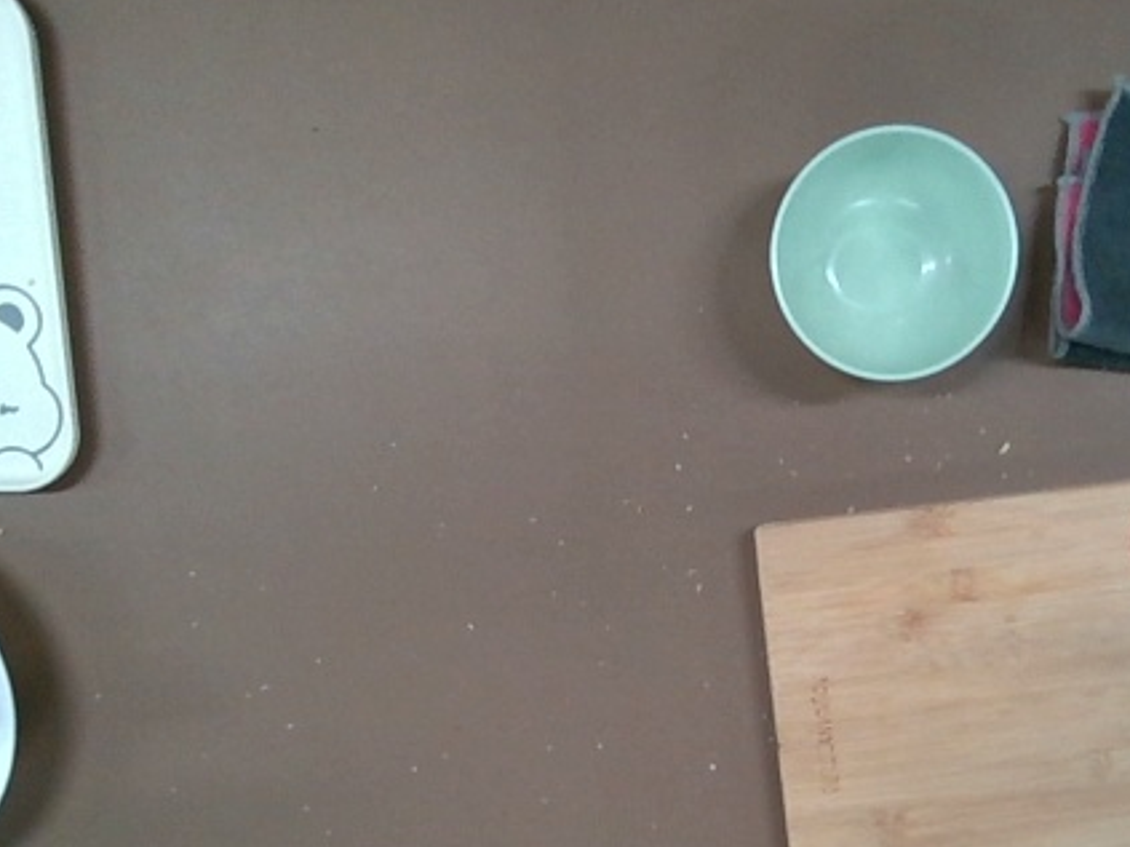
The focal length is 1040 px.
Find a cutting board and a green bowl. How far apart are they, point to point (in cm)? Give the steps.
Cutting board: at (984, 717), depth ≈ 57.7 cm
Green bowl: at (896, 223), depth ≈ 53.1 cm
Difference across the image ≈ 26.7 cm
Depth difference = 57.7 - 53.1 = 4.6 cm
Total distance = √(difference across the image² + depth difference²) = √(26.7² + 4.6²) = 27.1 cm
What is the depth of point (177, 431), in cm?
57.2
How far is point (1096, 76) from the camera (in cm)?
53.3
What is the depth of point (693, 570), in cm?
58.0
